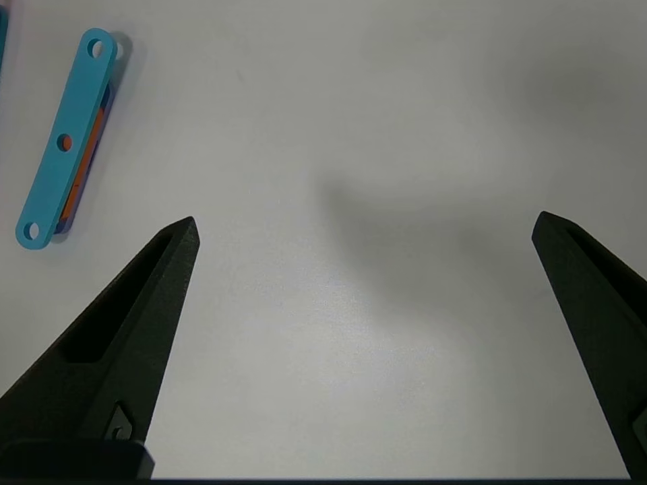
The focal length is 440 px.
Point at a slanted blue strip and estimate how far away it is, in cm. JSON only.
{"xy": [87, 81], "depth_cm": 21.9}
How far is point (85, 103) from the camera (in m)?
0.220
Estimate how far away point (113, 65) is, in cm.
21.9
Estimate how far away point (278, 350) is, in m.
0.212
